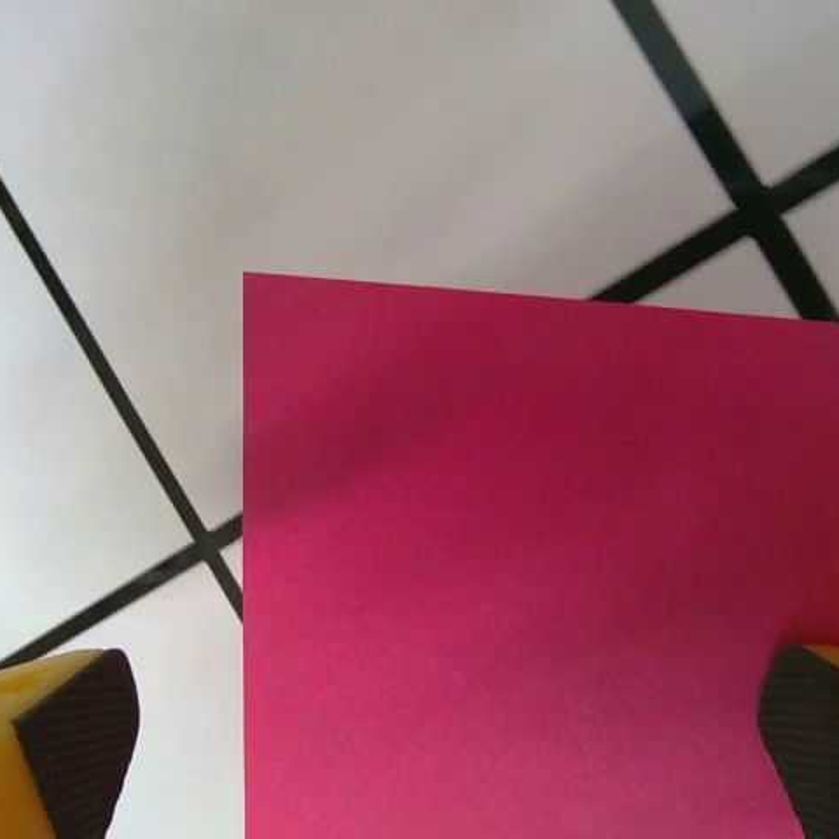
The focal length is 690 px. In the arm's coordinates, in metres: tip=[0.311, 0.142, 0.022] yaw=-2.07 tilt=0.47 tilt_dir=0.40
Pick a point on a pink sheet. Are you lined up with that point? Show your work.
Pink sheet: at (546, 525)
Spot straight below the gripper: (484, 637)
Gap right in the picture ~ 0.010 m
Gap up in the picture ~ 0.019 m
Picture right, in the arm's axes = (cos(yaw), sin(yaw)) = (cos(-2.07), sin(-2.07)) = (-0.479, -0.878)
Picture up, in the arm's axes = (-sin(yaw), cos(yaw)) = (0.878, -0.479)
Move = gap right * picture right + gap up * picture up = 0.010 * (-0.479, -0.878) + 0.019 * (0.878, -0.479) = (0.012, -0.018) m
Goal = tip + move = (0.311, 0.142) + (0.012, -0.018) = (0.323, 0.124) m
Length of the move = sqrt(0.012**2 + (-0.018)**2) = 0.022 m
Lined up (within 0.02 m)? 0.022 >= 0.02, so no
